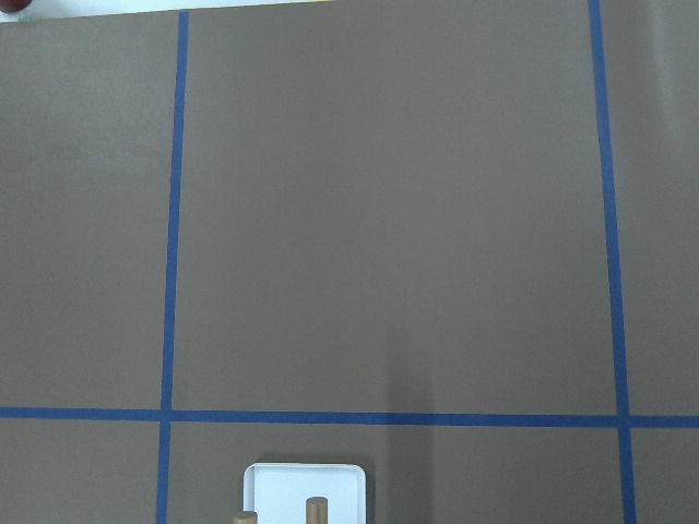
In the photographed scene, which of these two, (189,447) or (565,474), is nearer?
(565,474)

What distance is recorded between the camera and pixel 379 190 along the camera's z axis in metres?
0.472

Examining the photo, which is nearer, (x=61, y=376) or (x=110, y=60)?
(x=61, y=376)

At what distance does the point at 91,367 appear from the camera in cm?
47.7

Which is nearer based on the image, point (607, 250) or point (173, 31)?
point (607, 250)

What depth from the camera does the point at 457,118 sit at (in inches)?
18.68

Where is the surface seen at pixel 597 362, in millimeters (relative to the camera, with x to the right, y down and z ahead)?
(212, 84, 435)

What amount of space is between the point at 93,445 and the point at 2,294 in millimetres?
175

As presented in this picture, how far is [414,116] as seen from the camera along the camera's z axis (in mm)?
479

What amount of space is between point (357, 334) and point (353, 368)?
0.030 m

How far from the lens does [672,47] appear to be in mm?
463

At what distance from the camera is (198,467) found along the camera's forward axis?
1.494 feet

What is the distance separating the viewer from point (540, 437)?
43.2cm

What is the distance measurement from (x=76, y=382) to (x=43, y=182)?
201 millimetres

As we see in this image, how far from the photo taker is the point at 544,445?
430mm

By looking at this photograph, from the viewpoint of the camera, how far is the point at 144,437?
0.463 m

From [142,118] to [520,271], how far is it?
39.2 centimetres

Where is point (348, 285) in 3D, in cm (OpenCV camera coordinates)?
(-0.1, 1.9, 46.4)

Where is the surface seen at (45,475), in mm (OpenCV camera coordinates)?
(-282, 195, 467)

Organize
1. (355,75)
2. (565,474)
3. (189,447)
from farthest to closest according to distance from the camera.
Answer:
(355,75) > (189,447) > (565,474)

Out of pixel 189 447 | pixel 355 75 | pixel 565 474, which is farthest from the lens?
pixel 355 75

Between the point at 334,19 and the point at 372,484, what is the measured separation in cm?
43.7

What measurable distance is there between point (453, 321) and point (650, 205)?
7.91 inches
